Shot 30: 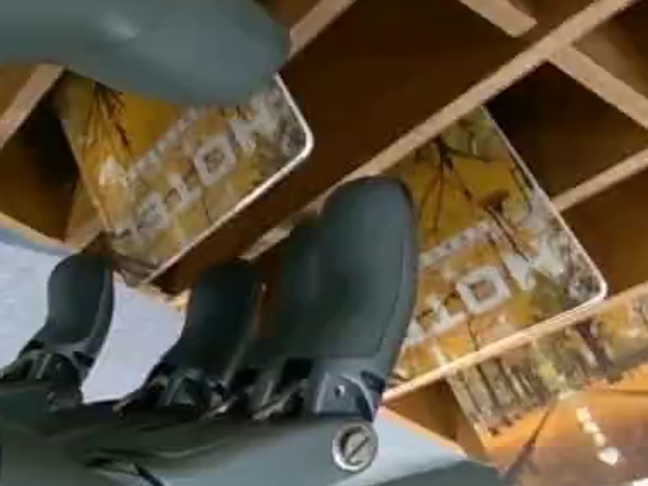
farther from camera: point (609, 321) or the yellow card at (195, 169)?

point (609, 321)

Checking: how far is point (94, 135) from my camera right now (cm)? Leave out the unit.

14.8

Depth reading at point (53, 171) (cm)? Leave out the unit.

16.0

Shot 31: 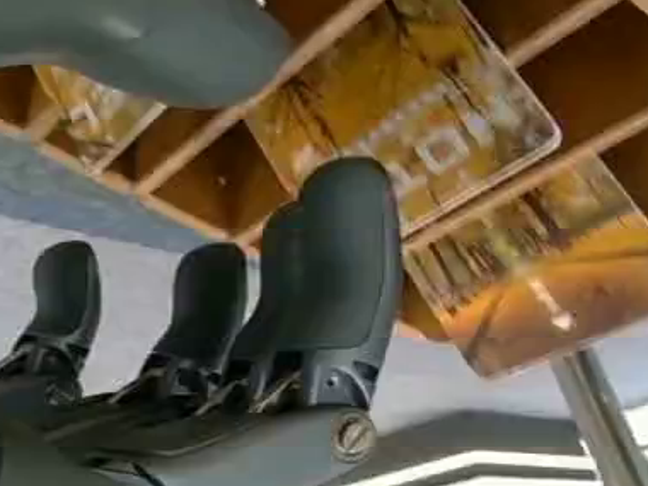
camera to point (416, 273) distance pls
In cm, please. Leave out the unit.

20.1

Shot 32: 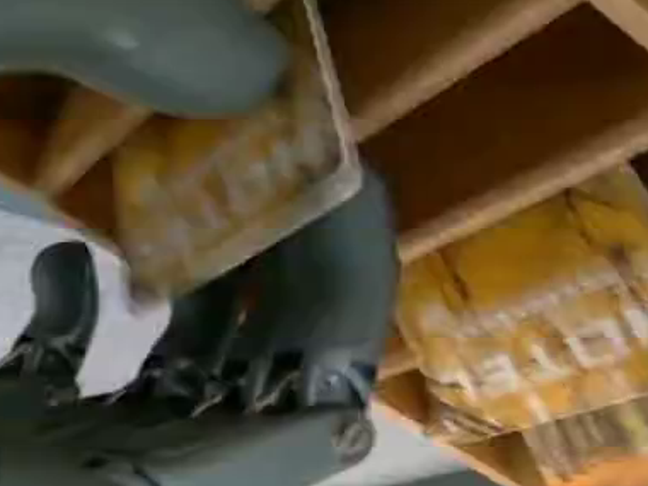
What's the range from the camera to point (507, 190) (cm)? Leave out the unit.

13.8

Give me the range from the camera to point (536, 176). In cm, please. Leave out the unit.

13.5

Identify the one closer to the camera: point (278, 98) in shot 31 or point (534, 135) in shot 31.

point (534, 135) in shot 31

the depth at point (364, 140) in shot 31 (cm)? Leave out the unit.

16.7

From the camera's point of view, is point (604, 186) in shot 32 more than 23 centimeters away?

no

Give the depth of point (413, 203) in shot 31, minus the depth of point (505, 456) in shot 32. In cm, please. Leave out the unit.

-3.2

